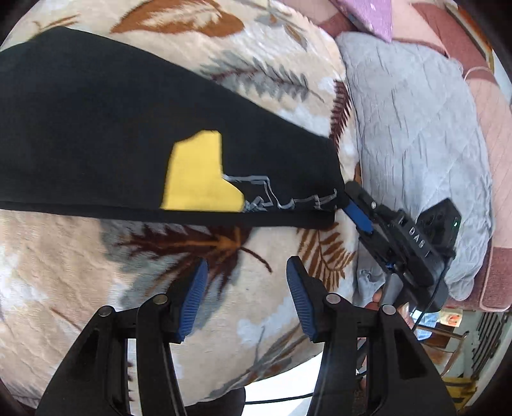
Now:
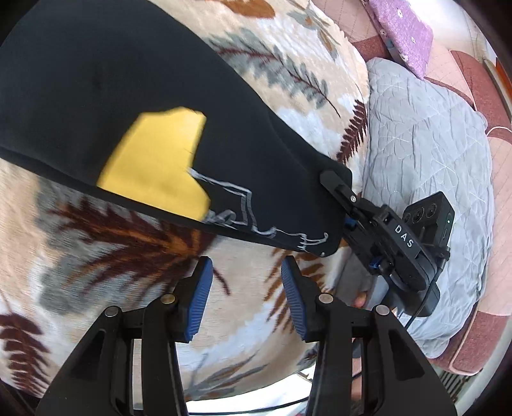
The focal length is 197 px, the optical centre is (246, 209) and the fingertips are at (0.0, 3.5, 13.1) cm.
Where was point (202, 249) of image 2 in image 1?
[244, 241]
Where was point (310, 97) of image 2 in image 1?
[294, 94]
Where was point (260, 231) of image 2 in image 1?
[284, 205]
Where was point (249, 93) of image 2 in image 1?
[249, 105]
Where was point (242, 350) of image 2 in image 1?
[291, 318]
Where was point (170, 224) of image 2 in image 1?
[216, 227]
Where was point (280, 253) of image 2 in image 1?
[303, 230]
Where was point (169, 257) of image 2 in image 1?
[221, 252]
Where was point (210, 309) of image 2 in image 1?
[259, 287]
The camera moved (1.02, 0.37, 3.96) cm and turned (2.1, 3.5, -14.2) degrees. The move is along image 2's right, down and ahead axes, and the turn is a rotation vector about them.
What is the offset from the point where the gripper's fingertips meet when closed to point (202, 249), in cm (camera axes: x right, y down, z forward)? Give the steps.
Match in image 1: (244, 241)
Lens distortion: small
With the camera's turn undone = (244, 241) rotated by (-2.1, -3.5, 14.2) degrees = (223, 246)
Parallax in x = 223 - 202 = 21 px
Pixels from centre = 223 - 246 = -23 px
Depth = (focal length × move right - pixels from centre × move ahead) / parallax = (197 × 1.02 - (-23) × 3.96) / 21 = (200.94 - (-91.08)) / 21 = 292.02 / 21 = 13.9 cm
Right of the camera = (x - centre x) × depth / focal length = (202 - 246) × 13.9 / 197 = -3.1 cm
Down from the camera = (y - centre y) × depth / focal length = (249 - 209) × 13.9 / 197 = 2.8 cm
Offset = (right, down, depth) - fingertips = (-3.1, 2.8, 13.9) - (0.0, 3.5, 13.1) = (-3.1, -0.7, 0.8) cm
If I closed now, would that point be between the fingertips? maybe
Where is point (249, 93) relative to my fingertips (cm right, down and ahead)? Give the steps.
Match in image 1: (249, 105)
Lens distortion: too large to triangulate
Depth ≈ 13.0 cm
Right of the camera ≈ 0.2 cm
Down from the camera ≈ -8.7 cm
Offset = (right, down, depth) - fingertips = (0.2, -8.7, 13.0) - (0.0, 3.5, 13.1) = (0.2, -12.2, -0.1) cm
If I closed now, would that point be between the fingertips? no
